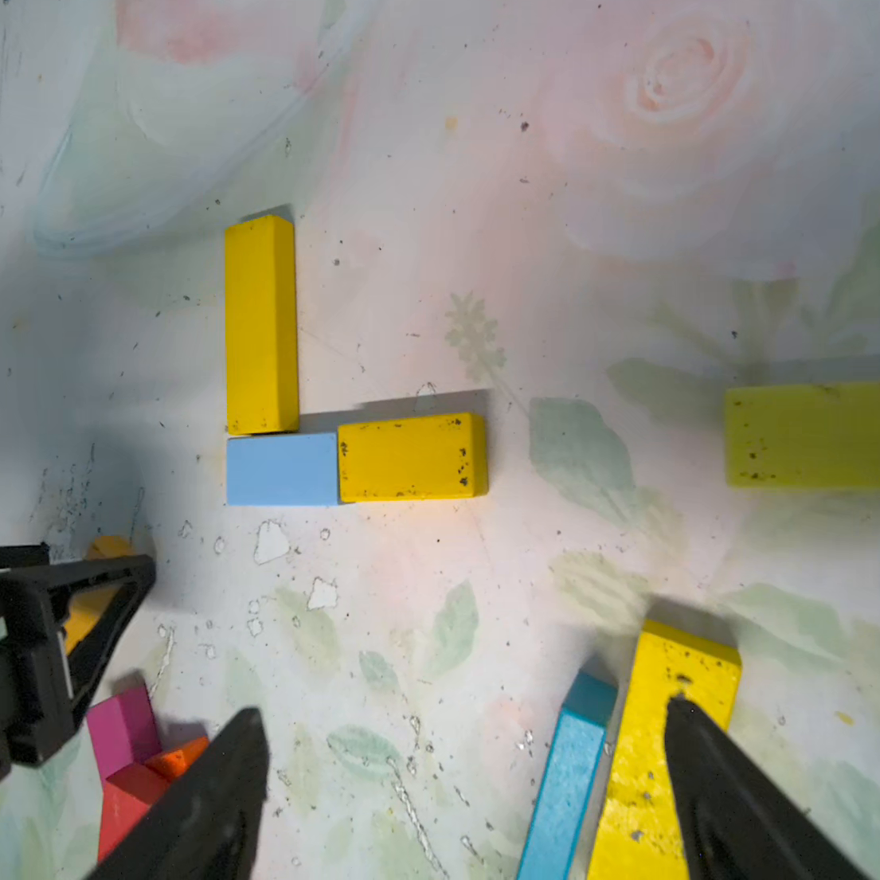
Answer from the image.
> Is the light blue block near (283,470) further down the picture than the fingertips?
no
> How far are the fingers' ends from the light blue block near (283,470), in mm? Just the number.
155
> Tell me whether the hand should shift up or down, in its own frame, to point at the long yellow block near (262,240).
up
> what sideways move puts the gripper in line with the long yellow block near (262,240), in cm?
9 to the left
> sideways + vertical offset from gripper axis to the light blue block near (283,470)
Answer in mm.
72 to the left, then 35 down
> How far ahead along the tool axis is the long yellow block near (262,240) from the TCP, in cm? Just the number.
18
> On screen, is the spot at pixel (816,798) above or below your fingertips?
below
